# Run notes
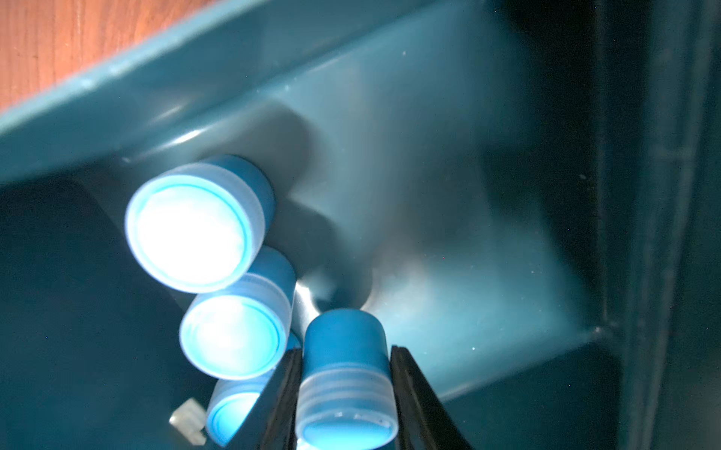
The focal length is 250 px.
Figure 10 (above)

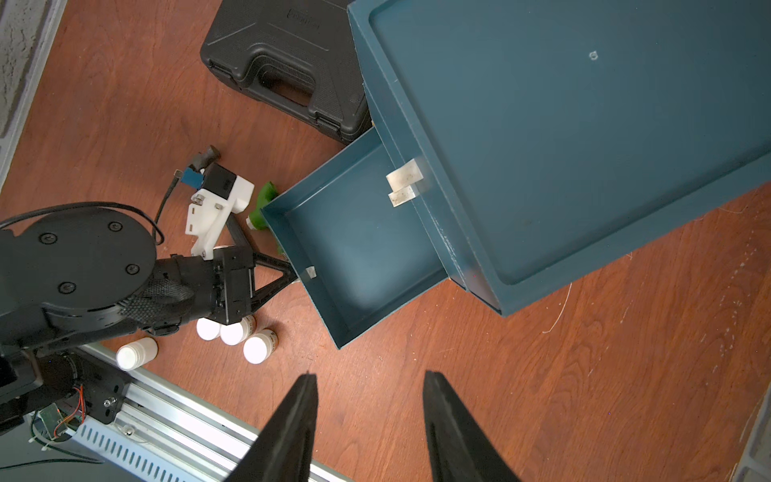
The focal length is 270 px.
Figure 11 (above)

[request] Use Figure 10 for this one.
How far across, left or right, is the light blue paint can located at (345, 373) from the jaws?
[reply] left by 0.2 cm
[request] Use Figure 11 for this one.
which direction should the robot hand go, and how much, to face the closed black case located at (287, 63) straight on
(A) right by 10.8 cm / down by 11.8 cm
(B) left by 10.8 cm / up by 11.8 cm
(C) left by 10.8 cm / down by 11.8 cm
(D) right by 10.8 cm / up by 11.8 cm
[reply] B
